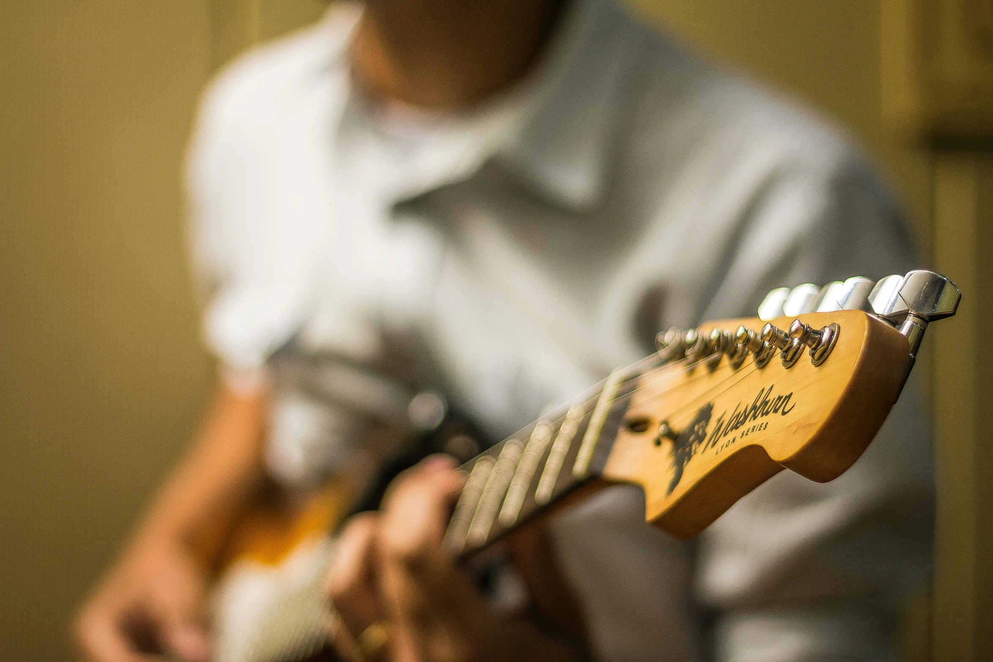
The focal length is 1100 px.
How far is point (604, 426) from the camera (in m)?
0.382
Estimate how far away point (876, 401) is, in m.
0.276
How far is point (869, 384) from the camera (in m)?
0.274
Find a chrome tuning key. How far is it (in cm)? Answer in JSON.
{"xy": [915, 303], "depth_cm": 28.1}
